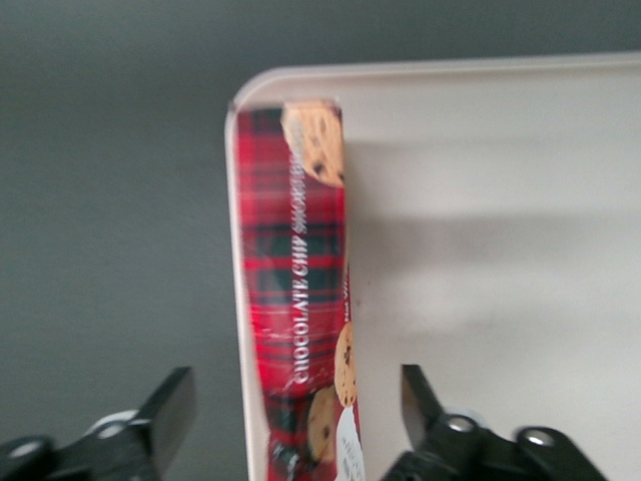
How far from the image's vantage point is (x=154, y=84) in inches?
8.29

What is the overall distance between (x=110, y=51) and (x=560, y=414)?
0.328 metres

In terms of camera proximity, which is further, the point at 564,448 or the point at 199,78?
the point at 199,78

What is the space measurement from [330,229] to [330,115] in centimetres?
4.1

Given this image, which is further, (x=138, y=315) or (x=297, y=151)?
(x=138, y=315)

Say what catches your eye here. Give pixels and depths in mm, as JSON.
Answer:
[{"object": "slim dark-red plaid cookie box", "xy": [298, 290], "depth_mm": 137}]

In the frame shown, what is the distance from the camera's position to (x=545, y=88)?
20.7 cm

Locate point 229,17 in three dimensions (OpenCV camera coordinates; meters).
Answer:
(-0.050, -0.122, 0.206)

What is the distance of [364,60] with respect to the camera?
8.18 inches

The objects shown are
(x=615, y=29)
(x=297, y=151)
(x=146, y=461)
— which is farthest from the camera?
(x=615, y=29)

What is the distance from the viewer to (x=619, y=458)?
0.230 metres

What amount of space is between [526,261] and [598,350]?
0.069 metres

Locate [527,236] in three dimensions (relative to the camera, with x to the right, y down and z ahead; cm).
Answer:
(11.4, -0.5, 21.6)

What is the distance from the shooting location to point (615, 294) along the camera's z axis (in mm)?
219

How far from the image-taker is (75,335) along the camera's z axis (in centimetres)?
22.8

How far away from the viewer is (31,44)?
20.9cm

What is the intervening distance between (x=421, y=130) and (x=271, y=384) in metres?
0.151

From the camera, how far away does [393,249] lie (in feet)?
0.714
